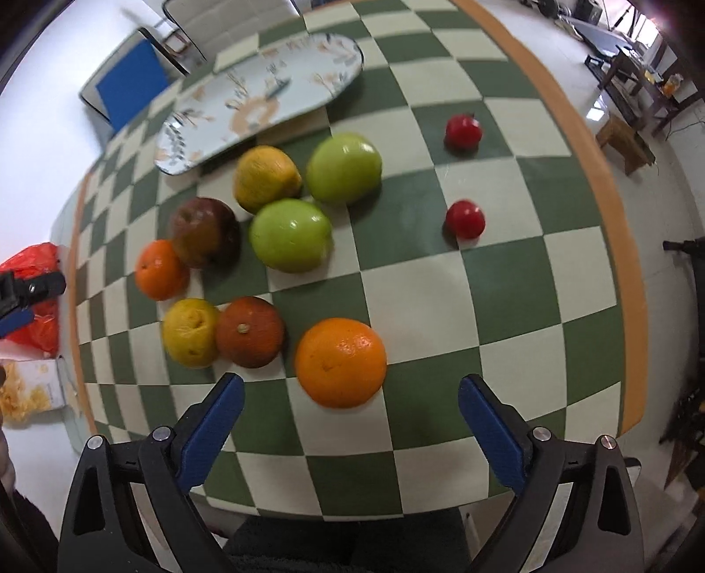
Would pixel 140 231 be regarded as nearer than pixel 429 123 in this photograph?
No

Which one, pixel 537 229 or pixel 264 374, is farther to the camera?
pixel 264 374

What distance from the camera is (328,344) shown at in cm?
17.1

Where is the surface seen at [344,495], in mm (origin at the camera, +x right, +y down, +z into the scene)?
(-5, 182, 205)

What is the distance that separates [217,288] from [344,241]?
0.132 m

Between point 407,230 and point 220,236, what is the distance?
0.505ft

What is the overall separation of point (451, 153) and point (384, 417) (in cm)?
23.0

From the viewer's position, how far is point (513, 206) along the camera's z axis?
187 millimetres

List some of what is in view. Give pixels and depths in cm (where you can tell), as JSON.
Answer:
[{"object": "green apple", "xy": [291, 234], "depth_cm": 17.9}, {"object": "window", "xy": [647, 33]}]

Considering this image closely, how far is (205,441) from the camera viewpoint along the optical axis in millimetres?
67

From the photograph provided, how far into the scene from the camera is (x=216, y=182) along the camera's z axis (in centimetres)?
25.0

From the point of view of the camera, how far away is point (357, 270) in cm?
21.3

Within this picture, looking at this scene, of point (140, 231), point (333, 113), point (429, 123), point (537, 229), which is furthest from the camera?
point (140, 231)

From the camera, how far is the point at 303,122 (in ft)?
0.760

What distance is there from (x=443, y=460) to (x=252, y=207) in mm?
258

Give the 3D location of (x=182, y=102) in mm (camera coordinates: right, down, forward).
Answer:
(-232, -271, 247)

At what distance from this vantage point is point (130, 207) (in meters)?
0.290

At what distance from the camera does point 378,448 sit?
0.202m
